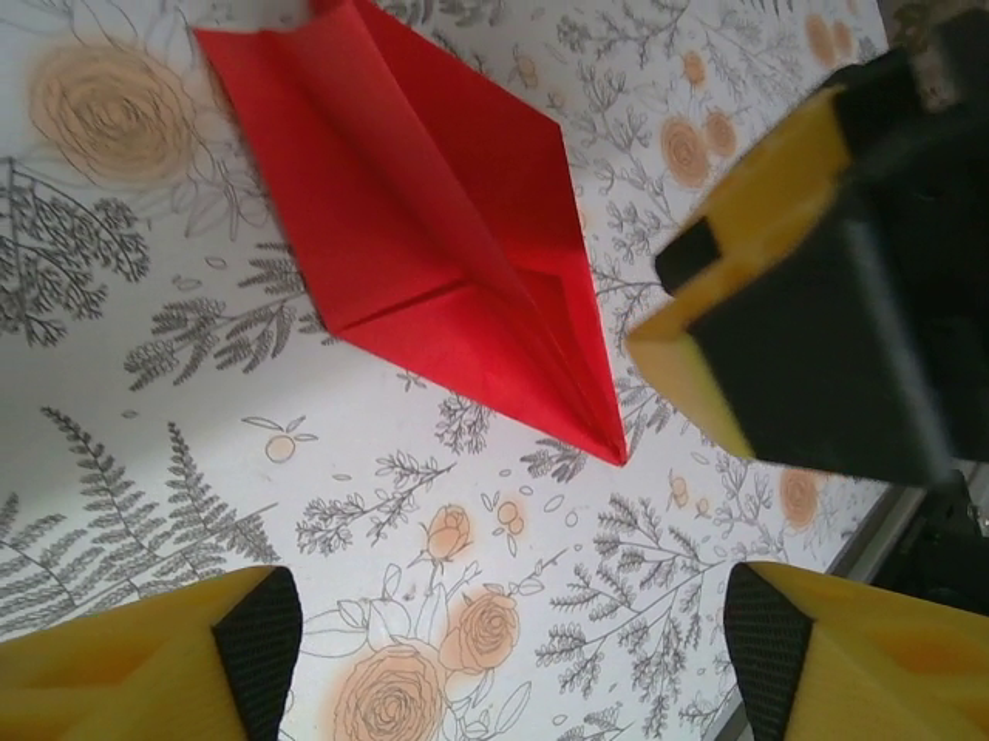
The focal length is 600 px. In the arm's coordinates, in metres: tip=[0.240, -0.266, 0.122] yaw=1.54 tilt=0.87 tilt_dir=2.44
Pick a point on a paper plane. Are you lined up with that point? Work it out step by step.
Paper plane: at (435, 232)
Spot straight below the gripper: (295, 543)
Offset right in the image ≈ 0.038 m
Offset up in the image ≈ 0.103 m
Image right, in the arm's axes = (cos(yaw), sin(yaw)) = (cos(1.54), sin(1.54)) = (0.031, 1.000)
Image up, in the arm's axes = (-sin(yaw), cos(yaw)) = (-1.000, 0.031)
Move = offset right × image right + offset up × image up = 0.038 × (0.031, 1.000) + 0.103 × (-1.000, 0.031) = (-0.102, 0.041) m
Target = tip + move = (0.240, -0.266) + (-0.102, 0.041) = (0.138, -0.225) m
Length of the move = √((-0.102)² + 0.041²) = 0.110 m
Lined up (within 0.02 m)? 0.110 ≥ 0.02, so no
